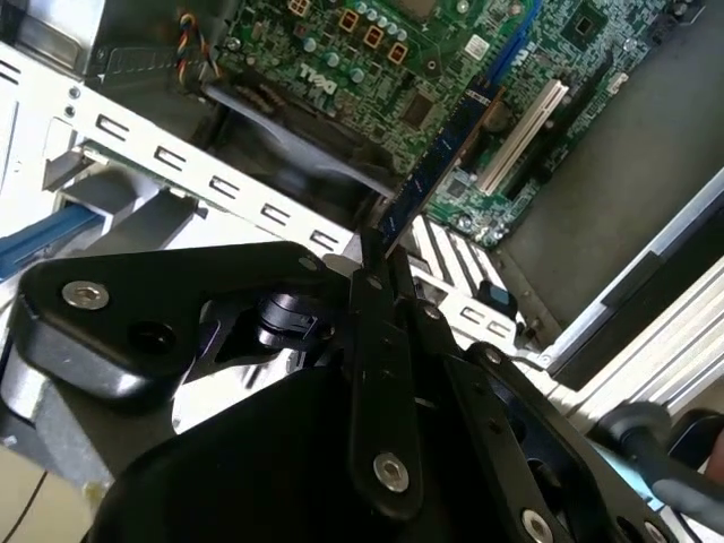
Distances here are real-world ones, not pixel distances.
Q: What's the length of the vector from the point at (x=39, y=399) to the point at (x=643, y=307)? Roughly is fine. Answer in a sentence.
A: As the crow flies, the point at (x=39, y=399) to the point at (x=643, y=307) is 223 millimeters.
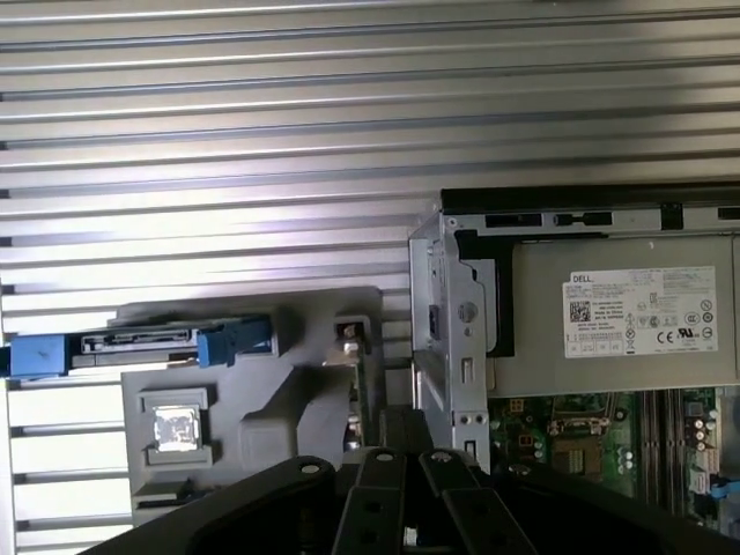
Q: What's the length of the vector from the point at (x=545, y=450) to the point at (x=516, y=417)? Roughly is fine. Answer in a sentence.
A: As the crow flies, the point at (x=545, y=450) to the point at (x=516, y=417) is 36 millimeters.
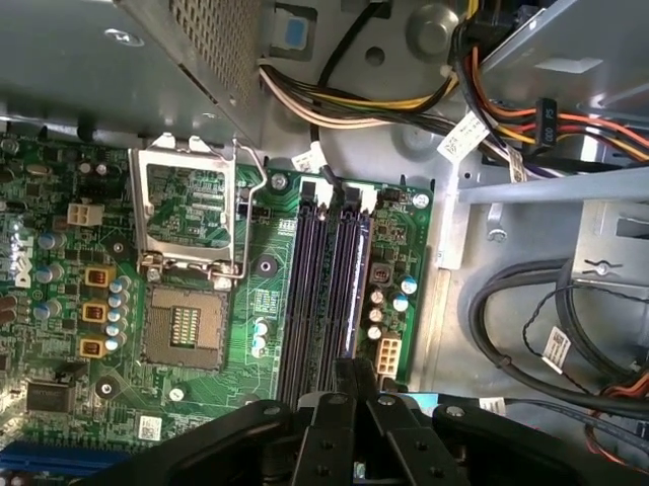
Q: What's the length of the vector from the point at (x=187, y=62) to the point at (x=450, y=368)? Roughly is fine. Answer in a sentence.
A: As the crow flies, the point at (x=187, y=62) to the point at (x=450, y=368) is 207 millimeters.
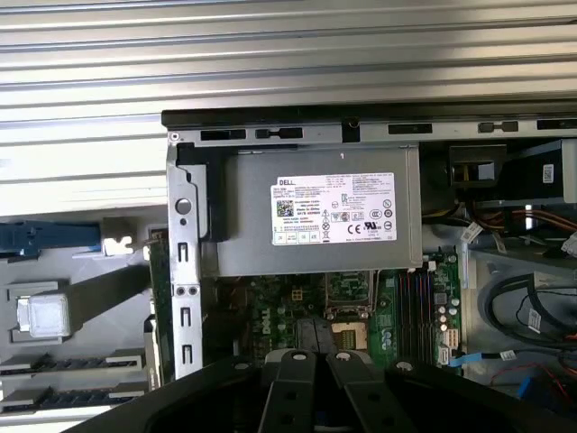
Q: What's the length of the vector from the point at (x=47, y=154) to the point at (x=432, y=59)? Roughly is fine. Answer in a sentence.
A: As the crow flies, the point at (x=47, y=154) to the point at (x=432, y=59) is 421 millimeters.
